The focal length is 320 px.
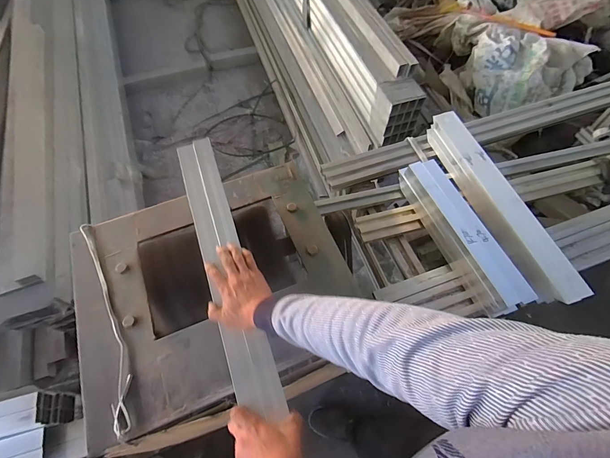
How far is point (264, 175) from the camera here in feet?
2.828

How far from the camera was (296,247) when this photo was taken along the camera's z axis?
75.9 cm

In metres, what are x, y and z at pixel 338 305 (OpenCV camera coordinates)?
(0.046, 0.107, 0.446)

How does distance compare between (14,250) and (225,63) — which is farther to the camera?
(225,63)

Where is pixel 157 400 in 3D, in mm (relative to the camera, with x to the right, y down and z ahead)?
(-280, 326, 605)

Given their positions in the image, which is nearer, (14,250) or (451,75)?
(14,250)

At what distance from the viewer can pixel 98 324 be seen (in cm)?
66.7

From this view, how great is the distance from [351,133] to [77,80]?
4.542 feet

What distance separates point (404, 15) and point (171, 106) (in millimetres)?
1549

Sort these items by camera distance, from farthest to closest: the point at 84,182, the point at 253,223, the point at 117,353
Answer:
1. the point at 84,182
2. the point at 253,223
3. the point at 117,353

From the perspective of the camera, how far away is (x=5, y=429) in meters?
0.851

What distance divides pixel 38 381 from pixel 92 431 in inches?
34.66

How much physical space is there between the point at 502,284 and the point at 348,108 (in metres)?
1.173

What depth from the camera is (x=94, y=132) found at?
5.001 feet

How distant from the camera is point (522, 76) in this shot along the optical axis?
59.90 inches

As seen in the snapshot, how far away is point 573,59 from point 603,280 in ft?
3.564

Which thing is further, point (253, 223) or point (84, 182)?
point (84, 182)

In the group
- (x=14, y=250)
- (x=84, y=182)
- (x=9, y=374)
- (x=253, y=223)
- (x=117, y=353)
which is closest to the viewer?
(x=117, y=353)

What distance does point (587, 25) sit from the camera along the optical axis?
1.757 metres

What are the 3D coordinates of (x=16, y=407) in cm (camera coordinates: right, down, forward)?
(-78.4, 48.5, 86.1)

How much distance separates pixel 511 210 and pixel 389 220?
1.116 feet

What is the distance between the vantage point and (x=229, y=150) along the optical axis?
185.8 cm

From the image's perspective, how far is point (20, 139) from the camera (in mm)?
1221
